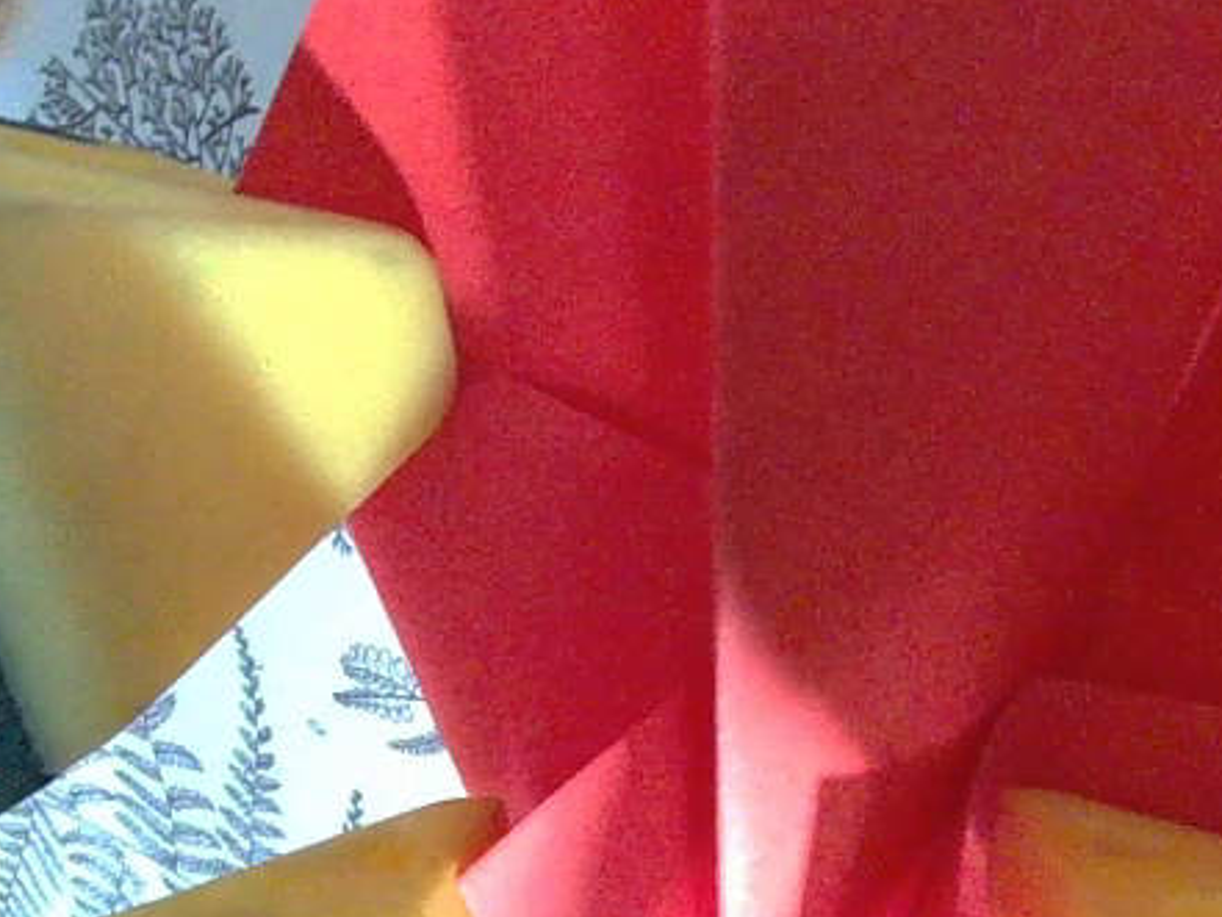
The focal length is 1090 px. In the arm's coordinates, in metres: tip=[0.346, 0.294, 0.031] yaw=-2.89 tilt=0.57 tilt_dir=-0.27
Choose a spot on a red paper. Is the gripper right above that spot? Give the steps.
Red paper: at (1129, 137)
Spot straight below the gripper: (753, 846)
Offset right in the picture ≈ 0.027 m
Offset up in the picture ≈ 0.058 m
Picture right, in the arm's axes = (cos(yaw), sin(yaw)) = (cos(-2.89), sin(-2.89)) = (-0.969, -0.249)
Picture up, in the arm's axes = (-sin(yaw), cos(yaw)) = (0.249, -0.969)
Move = offset right · picture right + offset up · picture up = 0.027 · (-0.969, -0.249) + 0.058 · (0.249, -0.969) = (-0.012, -0.063) m
New position = tip + move = (0.346, 0.294) + (-0.012, -0.063) = (0.334, 0.231) m
Length of the move = √((-0.012)² + (-0.063)²) = 0.064 m
Lined up (within 0.02 m)? 0.064 ≥ 0.02, so no
